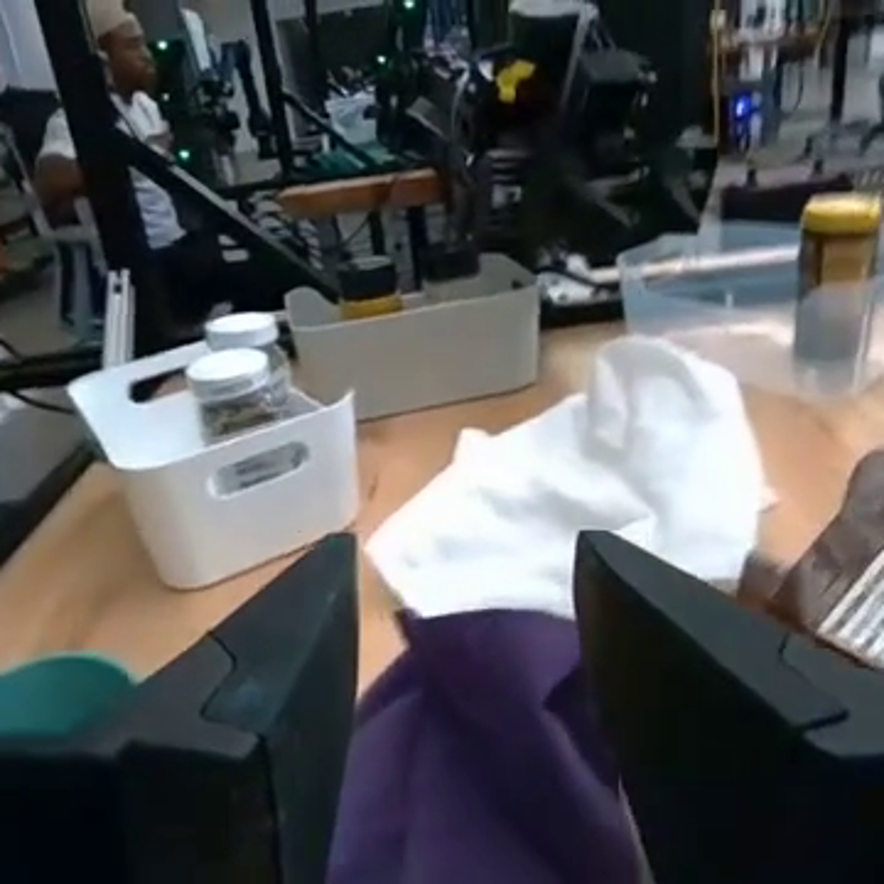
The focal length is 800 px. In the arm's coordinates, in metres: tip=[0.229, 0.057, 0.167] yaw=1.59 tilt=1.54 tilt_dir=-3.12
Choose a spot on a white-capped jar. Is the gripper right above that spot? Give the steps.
White-capped jar: at (244, 330)
Where the gripper would land: below the image
Offset right in the image ≈ -0.106 m
Offset up in the image ≈ 0.399 m
Image right, in the arm's axes = (cos(yaw), sin(yaw)) = (cos(1.59), sin(1.59)) = (-0.019, 1.000)
Image up, in the arm's axes = (-sin(yaw), cos(yaw)) = (-1.000, -0.019)
Move = offset right · image right + offset up · image up = -0.106 · (-0.019, 1.000) + 0.399 · (-1.000, -0.019) = (-0.397, -0.114) m
New position = tip + move = (0.229, 0.057) + (-0.397, -0.114) = (-0.168, -0.057) m
Length of the move = √((-0.397)² + (-0.114)²) = 0.413 m
Lined up (within 0.02 m)? 0.413 ≥ 0.02, so no
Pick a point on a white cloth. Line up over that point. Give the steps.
White cloth: at (632, 465)
Where the gripper would land: below the image
Offset right in the image ≈ 0.104 m
Offset up in the image ≈ 0.299 m
Image right, in the arm's axes = (cos(yaw), sin(yaw)) = (cos(1.59), sin(1.59)) = (-0.019, 1.000)
Image up, in the arm's axes = (-sin(yaw), cos(yaw)) = (-1.000, -0.019)
Move = offset right · image right + offset up · image up = 0.104 · (-0.019, 1.000) + 0.299 · (-1.000, -0.019) = (-0.301, 0.098) m
New position = tip + move = (0.229, 0.057) + (-0.301, 0.098) = (-0.072, 0.155) m
Length of the move = √((-0.301)² + 0.098²) = 0.317 m
Lined up before the move (within 0.02 m)? 0.317 ≥ 0.02, so no
